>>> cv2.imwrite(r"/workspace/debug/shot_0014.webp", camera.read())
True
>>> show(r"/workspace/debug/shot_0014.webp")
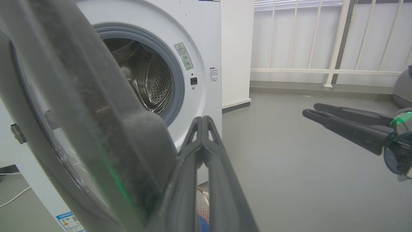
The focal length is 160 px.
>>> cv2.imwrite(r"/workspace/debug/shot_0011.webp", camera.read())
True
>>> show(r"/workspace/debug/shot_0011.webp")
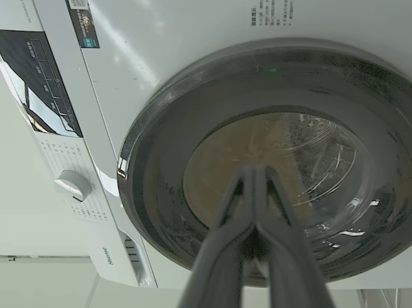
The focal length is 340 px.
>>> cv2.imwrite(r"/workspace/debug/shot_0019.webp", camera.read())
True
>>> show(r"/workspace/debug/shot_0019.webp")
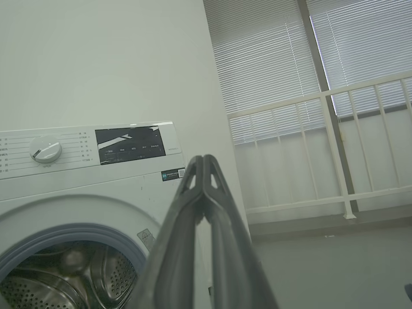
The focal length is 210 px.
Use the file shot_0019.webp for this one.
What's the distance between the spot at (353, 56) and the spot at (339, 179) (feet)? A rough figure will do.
3 feet

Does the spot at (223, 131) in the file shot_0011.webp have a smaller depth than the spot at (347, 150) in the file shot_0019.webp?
yes

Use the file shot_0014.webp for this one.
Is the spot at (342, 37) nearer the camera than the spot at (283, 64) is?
yes

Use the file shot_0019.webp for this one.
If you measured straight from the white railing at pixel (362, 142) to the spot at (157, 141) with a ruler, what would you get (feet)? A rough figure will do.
5 feet

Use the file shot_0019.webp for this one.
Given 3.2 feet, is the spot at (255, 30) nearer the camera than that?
no

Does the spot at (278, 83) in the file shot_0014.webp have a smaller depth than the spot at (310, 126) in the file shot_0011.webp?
no

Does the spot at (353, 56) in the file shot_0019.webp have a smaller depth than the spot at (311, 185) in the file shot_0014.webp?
no

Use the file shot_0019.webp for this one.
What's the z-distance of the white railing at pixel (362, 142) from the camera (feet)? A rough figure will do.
5 feet

